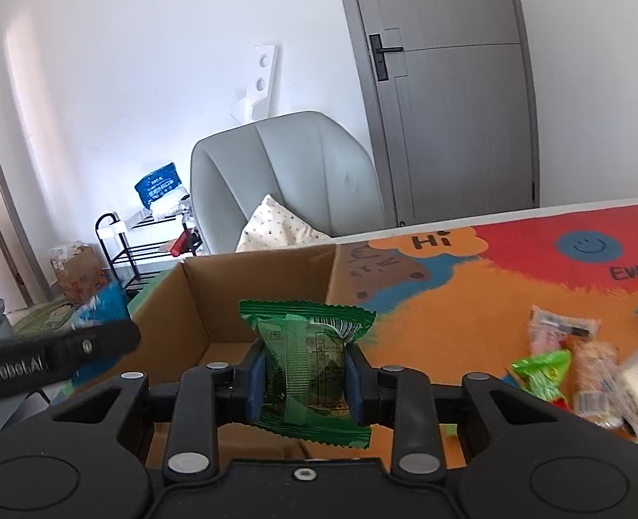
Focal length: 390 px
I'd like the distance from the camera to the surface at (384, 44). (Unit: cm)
168
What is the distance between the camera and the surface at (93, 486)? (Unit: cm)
4
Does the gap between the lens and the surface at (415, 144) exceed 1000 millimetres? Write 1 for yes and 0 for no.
1
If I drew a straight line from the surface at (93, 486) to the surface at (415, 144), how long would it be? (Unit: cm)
202
